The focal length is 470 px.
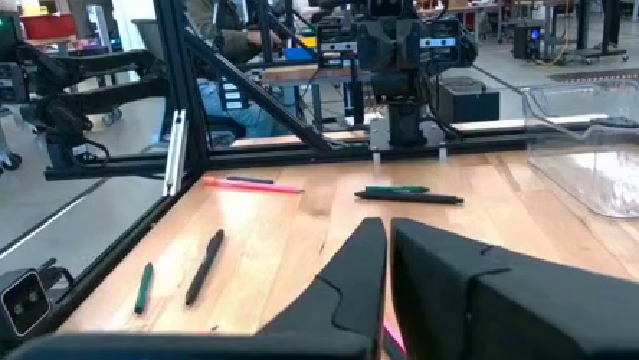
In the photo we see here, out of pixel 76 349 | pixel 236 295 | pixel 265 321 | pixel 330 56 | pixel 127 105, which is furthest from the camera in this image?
pixel 127 105

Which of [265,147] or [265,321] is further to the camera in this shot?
[265,147]

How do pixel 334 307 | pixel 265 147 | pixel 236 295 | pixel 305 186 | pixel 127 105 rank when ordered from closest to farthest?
pixel 334 307 → pixel 236 295 → pixel 305 186 → pixel 265 147 → pixel 127 105

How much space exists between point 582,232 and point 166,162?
24.13 inches

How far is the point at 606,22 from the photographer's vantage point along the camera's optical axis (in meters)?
3.71

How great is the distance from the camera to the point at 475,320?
6.2cm

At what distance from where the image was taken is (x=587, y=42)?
386.7 centimetres

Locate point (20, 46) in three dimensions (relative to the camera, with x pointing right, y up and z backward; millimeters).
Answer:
(-463, 207, -740)

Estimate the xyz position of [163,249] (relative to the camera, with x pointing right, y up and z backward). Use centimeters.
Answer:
(-18.2, -8.1, -56.0)

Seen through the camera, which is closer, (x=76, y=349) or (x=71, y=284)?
(x=76, y=349)

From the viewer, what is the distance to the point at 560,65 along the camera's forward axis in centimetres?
356.5

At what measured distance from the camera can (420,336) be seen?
0.272 feet

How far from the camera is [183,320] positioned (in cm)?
42.2

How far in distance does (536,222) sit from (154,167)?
585 mm

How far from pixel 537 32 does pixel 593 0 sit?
525 mm

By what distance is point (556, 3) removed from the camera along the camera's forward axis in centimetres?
381.0

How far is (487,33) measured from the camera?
166.25 inches

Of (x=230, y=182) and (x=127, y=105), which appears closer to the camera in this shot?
(x=230, y=182)

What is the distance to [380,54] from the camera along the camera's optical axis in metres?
0.57

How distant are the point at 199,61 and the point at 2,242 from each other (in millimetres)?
2124

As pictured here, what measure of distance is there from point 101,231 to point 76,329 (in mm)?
239

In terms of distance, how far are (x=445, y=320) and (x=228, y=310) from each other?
1.258 feet

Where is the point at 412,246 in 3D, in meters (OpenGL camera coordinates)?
(0.018, -0.013, -0.090)
